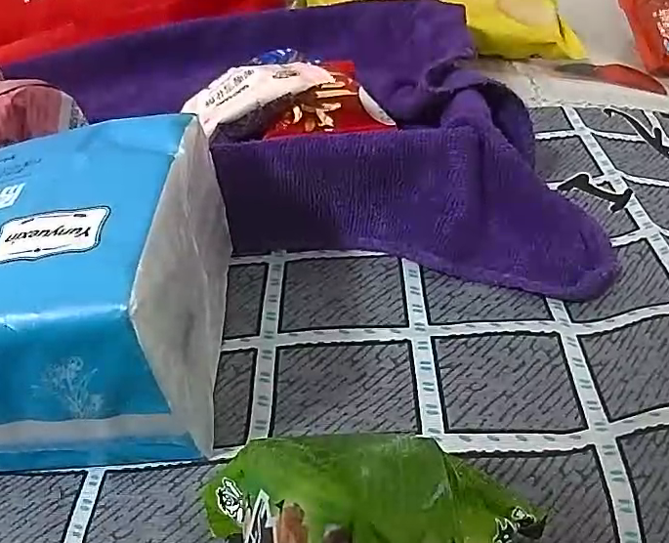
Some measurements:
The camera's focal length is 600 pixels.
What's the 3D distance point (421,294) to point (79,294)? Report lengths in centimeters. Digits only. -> 10.3
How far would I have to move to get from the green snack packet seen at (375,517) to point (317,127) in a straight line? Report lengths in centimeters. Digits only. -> 19.5
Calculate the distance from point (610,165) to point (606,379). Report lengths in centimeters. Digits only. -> 11.6
